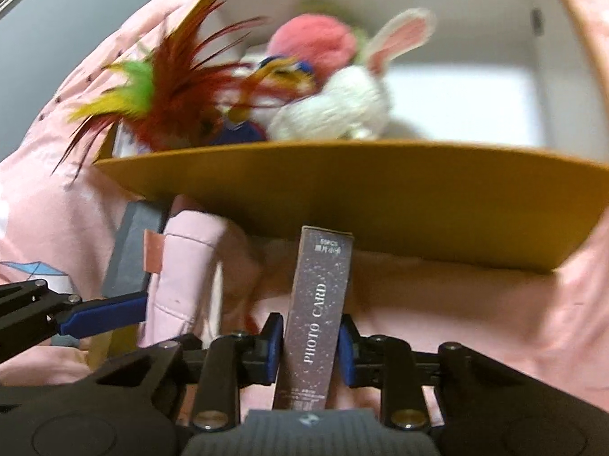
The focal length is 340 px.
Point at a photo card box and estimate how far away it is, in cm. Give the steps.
Position in the image: (317, 313)
Opposite edges: (287, 316), (340, 325)
Size in the image = sqrt((340 - 287)^2 + (325 - 316)^2) = 54 px
Physical size ≈ 2.0 cm
Depth = focal length * physical size / size in the image = 340 * 2.0 / 54 = 12.6 cm
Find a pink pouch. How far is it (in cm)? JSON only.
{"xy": [182, 273], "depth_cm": 16.1}
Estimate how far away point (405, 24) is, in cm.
14.8
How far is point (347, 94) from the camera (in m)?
0.180
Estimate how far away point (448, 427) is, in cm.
5.1
